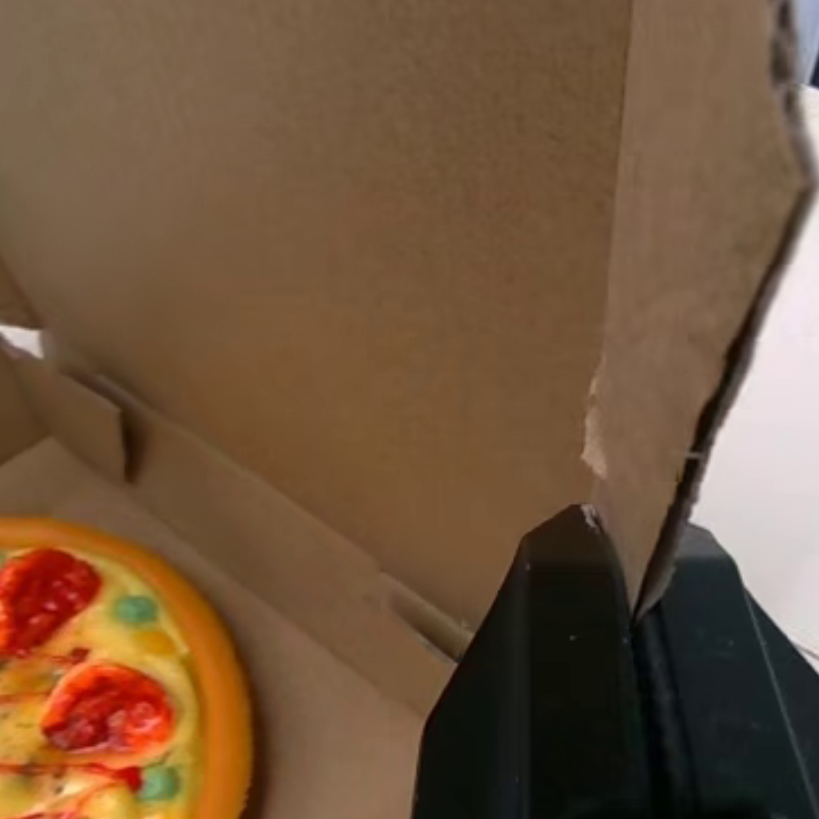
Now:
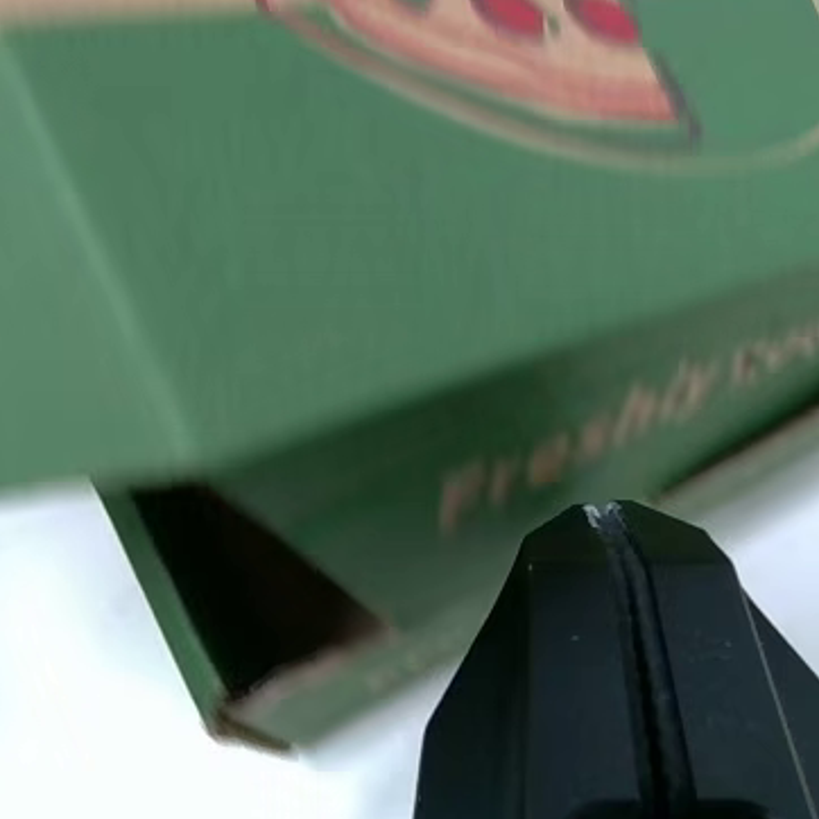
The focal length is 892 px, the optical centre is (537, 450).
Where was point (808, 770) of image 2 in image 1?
on the gripper
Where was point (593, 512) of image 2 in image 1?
on the gripper
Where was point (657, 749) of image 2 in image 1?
on the gripper
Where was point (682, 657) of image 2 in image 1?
on the gripper
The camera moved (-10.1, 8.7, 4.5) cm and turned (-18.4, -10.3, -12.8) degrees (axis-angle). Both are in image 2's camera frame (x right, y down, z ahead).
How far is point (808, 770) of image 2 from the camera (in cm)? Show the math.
Same point in image 1: it moves with the camera, so can't triangulate
Depth by eye ≈ 6.2 cm
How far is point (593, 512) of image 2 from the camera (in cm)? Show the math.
Same point in image 1: it moves with the camera, so can't triangulate
Depth by eye ≈ 9.2 cm
